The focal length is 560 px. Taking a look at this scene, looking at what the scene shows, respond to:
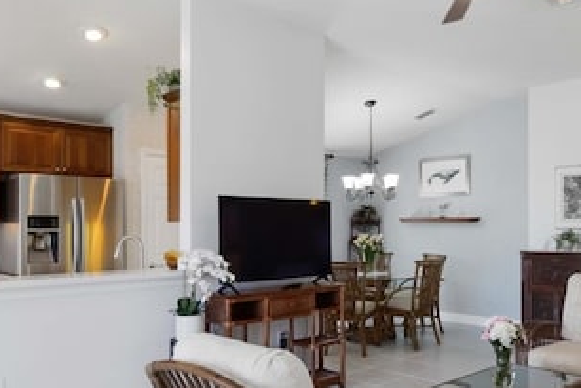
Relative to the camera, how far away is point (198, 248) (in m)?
4.08

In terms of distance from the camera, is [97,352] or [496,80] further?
[496,80]

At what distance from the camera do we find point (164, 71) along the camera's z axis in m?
4.97

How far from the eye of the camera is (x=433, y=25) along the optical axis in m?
4.69

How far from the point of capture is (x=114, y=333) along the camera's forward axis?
3.81 m

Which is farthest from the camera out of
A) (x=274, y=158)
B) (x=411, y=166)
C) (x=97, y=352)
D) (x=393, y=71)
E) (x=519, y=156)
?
(x=411, y=166)

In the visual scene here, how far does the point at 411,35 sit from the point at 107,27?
2.44 meters

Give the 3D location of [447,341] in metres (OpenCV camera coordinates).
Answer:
(1.86, 1.74, 6.36)

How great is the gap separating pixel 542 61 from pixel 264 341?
3908mm

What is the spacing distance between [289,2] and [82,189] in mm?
2684

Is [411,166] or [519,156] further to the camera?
[411,166]

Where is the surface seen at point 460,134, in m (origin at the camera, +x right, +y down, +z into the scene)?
(2.50, -0.86, 8.01)

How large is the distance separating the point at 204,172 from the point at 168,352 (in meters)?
1.29

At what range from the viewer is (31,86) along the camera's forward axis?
5.44m

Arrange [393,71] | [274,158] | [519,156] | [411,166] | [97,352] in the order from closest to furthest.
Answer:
[97,352]
[274,158]
[393,71]
[519,156]
[411,166]

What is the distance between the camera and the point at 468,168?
787 centimetres

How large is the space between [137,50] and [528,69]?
383 cm

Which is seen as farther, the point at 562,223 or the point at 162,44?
the point at 562,223

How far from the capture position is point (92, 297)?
3738mm

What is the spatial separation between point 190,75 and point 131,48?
3.59 feet

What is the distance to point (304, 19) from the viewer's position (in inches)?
181

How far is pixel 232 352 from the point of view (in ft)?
5.86

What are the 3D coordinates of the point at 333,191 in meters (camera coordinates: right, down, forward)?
(0.73, -0.03, 9.07)
